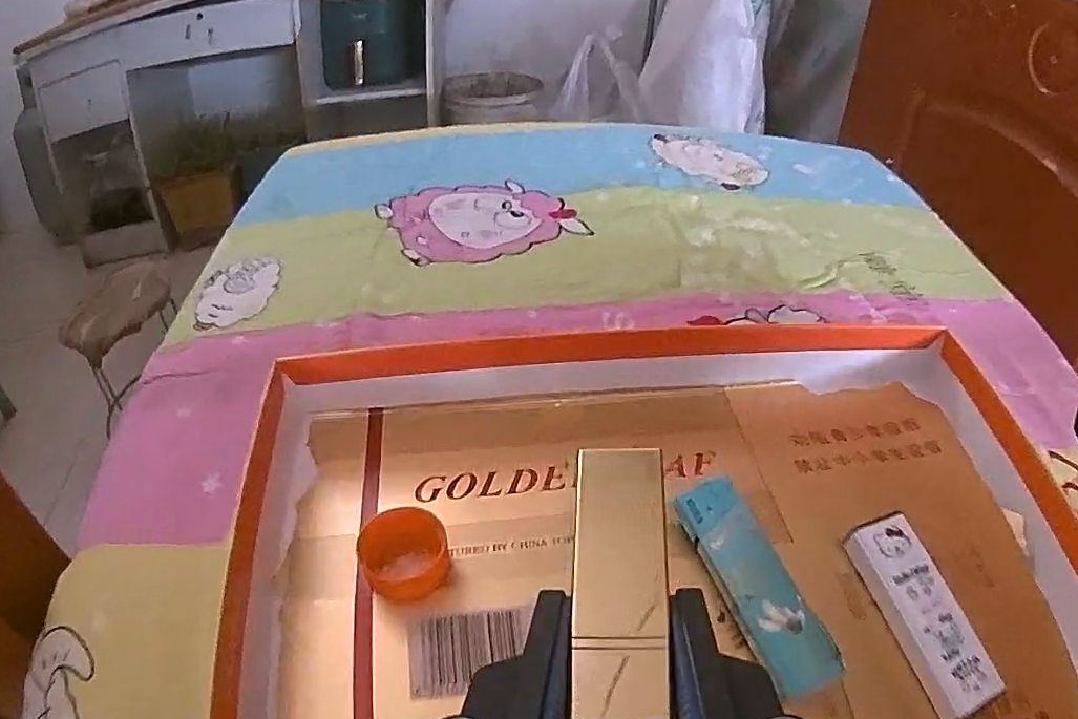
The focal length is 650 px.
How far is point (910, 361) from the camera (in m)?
0.287
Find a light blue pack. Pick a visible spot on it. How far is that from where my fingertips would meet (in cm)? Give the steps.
Where the fingertips would meet: at (622, 610), depth ≈ 13.1 cm
Light blue pack: at (757, 603), depth ≈ 19.4 cm
Ahead = object depth - fingertip depth = 19.4 - 13.1 = 6.3 cm
Right of the fingertips ≈ 4.2 cm
Down from the fingertips ≈ 1.5 cm
Total distance = √(ahead² + right² + down²) = √(6.3² + 4.2² + 1.5²) = 7.7 cm
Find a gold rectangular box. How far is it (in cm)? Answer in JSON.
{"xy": [618, 580], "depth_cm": 11.6}
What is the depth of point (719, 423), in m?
0.265
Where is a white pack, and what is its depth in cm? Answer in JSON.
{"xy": [925, 617], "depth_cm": 19.4}
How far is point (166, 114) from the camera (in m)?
1.285
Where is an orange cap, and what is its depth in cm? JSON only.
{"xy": [405, 554], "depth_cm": 20.5}
